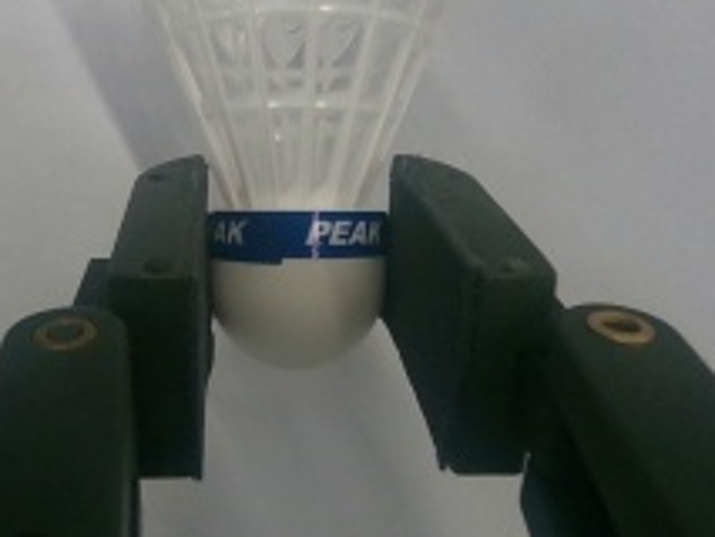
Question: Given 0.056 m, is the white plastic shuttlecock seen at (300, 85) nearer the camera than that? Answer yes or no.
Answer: No.

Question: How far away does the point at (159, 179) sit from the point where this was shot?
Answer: 0.100 m.

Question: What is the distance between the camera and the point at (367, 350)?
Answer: 0.140 m.

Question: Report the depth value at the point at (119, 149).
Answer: 0.141 m.

